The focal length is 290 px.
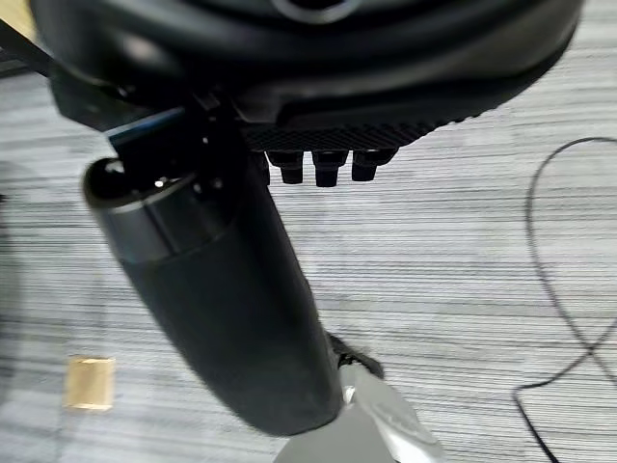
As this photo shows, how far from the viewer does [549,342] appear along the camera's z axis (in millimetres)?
540

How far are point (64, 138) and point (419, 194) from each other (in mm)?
942

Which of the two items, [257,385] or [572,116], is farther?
[572,116]

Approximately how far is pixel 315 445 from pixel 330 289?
50.8cm

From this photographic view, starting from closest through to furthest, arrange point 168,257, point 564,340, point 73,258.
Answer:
point 168,257 → point 564,340 → point 73,258

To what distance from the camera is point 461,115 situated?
0.200 ft

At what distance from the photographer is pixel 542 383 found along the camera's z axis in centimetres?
53.5

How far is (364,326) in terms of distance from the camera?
0.597 metres

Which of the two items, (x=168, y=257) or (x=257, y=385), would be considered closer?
(x=168, y=257)

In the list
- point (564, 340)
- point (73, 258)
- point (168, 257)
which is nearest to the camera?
point (168, 257)

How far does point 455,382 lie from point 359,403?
1.788ft

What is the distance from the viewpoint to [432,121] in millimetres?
63

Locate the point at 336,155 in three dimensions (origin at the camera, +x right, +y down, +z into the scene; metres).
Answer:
(0.012, -0.035, 0.118)

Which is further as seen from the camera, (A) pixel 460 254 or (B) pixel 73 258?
(B) pixel 73 258

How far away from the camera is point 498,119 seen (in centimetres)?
59.6

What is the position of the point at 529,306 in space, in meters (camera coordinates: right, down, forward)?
(0.424, 0.124, 0.552)

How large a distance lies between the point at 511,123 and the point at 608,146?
0.592 feet

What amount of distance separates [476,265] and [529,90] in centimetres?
37.6

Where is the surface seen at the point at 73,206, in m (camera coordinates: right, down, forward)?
(-0.608, -0.089, 0.757)

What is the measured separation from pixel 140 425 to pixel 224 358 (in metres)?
0.774

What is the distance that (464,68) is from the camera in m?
0.049

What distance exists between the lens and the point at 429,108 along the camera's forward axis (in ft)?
0.188

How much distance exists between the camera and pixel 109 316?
0.690m
